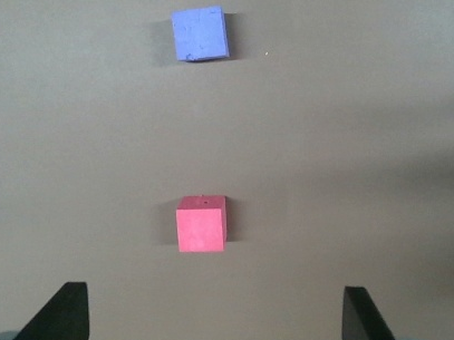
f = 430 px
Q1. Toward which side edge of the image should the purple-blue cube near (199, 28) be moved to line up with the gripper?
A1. right

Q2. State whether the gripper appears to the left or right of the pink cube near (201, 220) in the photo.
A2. right

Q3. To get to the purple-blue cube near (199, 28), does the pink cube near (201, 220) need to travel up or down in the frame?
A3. up

